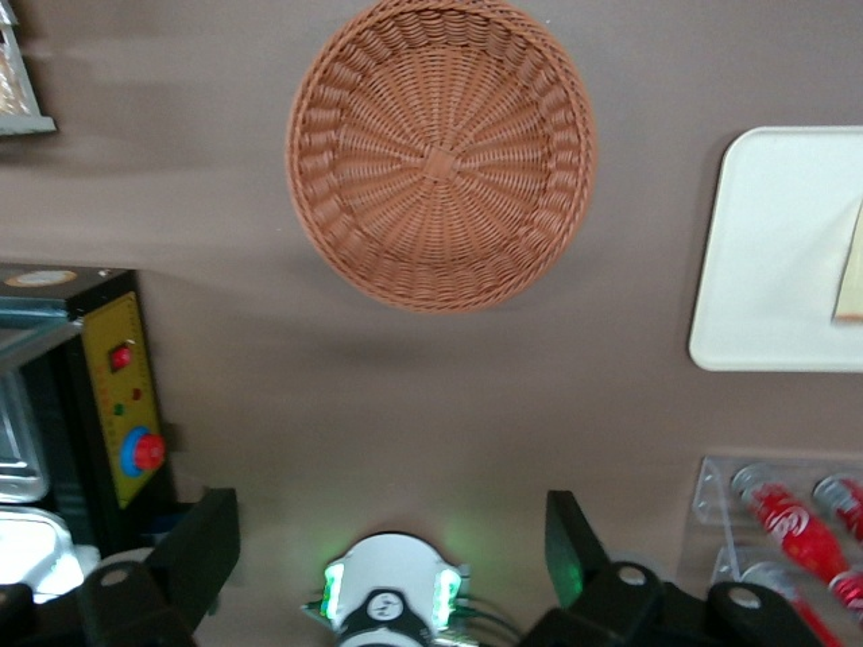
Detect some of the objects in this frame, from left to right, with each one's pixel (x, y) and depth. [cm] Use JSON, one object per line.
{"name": "black and yellow machine", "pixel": [96, 537], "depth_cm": 55.8}
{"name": "round wicker basket", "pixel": [441, 154], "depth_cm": 52.8}
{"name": "clear plastic bin", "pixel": [723, 541], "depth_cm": 71.0}
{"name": "white plastic tray", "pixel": [788, 204], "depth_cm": 54.5}
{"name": "red Coca-Cola bottle", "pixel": [807, 541], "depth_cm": 58.6}

